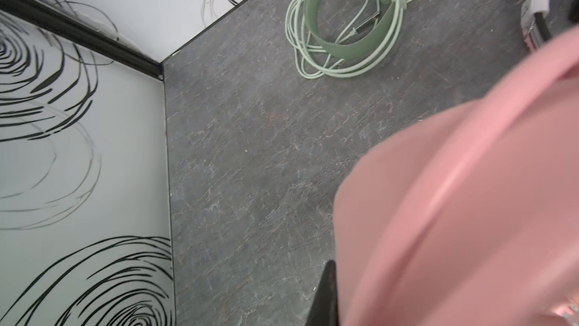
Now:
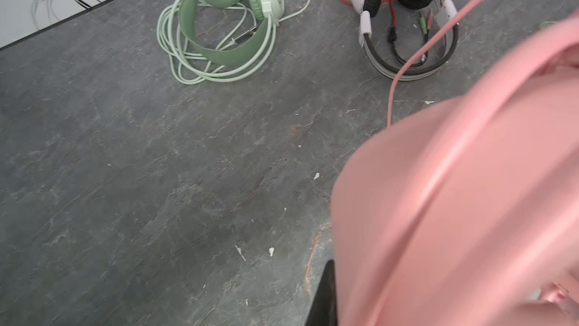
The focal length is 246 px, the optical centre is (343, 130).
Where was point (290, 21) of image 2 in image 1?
[419, 0]
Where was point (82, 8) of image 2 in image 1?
[232, 6]
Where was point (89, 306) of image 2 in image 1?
[230, 271]
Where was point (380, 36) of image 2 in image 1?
[556, 12]
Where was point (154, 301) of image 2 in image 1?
[274, 286]
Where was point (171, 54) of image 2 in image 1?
[295, 47]
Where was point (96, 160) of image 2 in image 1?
[237, 145]
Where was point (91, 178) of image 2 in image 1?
[234, 160]
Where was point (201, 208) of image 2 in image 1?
[315, 209]
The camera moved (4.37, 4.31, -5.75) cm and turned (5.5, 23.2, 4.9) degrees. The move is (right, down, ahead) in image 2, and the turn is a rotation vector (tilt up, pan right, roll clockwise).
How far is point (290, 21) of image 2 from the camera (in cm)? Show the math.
Match in image 1: (419, 0)
Lens distortion: small, but non-square pixels can throw off triangulation
Depth ~ 47.8 cm
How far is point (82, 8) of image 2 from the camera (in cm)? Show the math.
Match in image 1: (232, 6)
Lens distortion: small, but non-square pixels can throw off triangulation
Depth ~ 51.7 cm
